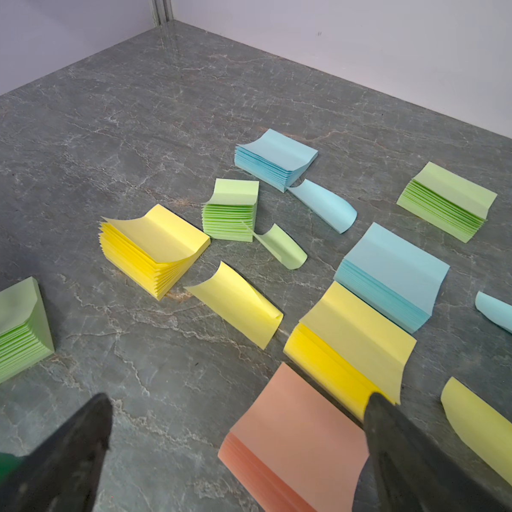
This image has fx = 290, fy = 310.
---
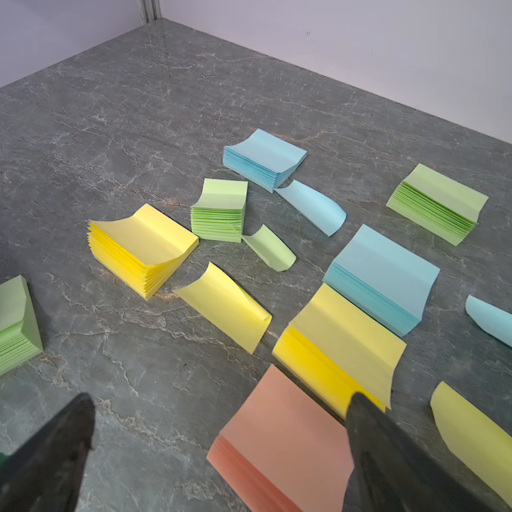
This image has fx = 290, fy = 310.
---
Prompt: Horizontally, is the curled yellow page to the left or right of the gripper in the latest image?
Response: right

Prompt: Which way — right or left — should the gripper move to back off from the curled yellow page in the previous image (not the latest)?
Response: left

